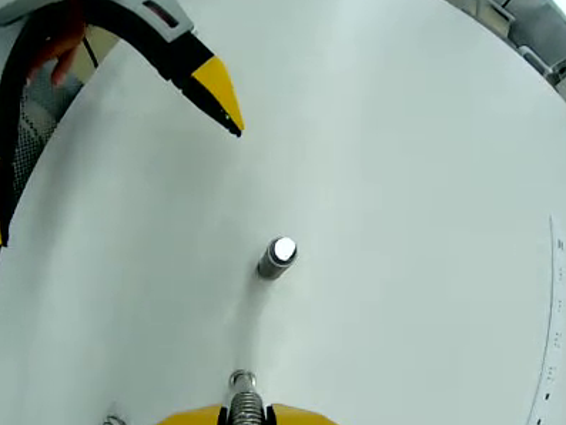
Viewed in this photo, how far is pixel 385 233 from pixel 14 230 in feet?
1.02

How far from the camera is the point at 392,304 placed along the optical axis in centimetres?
21.5

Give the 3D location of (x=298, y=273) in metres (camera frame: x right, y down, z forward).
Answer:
(0.011, 0.043, 0.210)

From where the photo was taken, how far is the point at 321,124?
25.8 centimetres

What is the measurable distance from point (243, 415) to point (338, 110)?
0.25 metres

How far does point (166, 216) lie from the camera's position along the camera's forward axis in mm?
207

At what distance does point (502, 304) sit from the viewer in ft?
0.78

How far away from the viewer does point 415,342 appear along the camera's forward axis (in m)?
0.21

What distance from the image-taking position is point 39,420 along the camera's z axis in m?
0.13

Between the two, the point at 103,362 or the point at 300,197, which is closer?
the point at 103,362

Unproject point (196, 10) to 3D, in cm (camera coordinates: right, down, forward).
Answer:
(-9.3, -25.1, 29.6)

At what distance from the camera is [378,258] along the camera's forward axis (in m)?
0.23

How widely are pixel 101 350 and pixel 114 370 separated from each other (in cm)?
1.7

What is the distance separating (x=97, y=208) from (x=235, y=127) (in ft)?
0.41

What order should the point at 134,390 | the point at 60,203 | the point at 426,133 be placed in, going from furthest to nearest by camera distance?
the point at 426,133 > the point at 60,203 > the point at 134,390

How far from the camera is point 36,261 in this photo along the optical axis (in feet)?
0.58

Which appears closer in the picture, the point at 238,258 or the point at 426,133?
the point at 238,258

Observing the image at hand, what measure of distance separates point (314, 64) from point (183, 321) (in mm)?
268

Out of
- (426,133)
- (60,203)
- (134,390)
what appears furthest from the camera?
(426,133)

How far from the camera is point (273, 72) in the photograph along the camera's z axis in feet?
0.89

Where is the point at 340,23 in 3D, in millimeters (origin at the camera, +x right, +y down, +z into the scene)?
(78, -244, 327)

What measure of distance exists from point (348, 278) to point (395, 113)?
179mm

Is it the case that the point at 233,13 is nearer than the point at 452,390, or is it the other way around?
the point at 452,390
